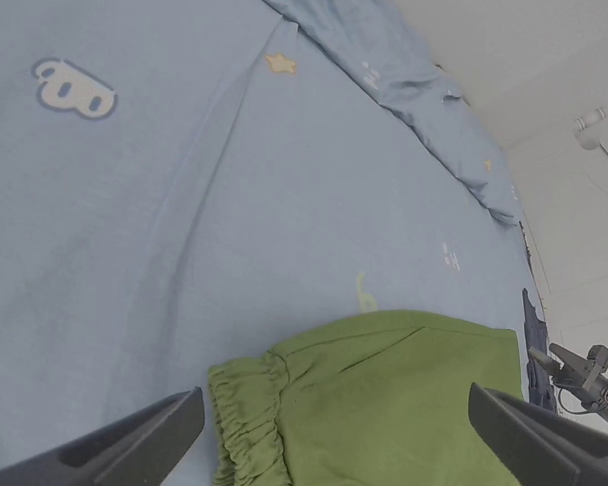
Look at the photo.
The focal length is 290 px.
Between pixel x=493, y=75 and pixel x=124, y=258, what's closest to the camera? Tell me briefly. Going with pixel x=124, y=258.
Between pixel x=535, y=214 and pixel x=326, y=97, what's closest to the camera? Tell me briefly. Going with pixel x=326, y=97.
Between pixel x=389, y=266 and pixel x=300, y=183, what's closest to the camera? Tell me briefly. Going with pixel x=300, y=183.
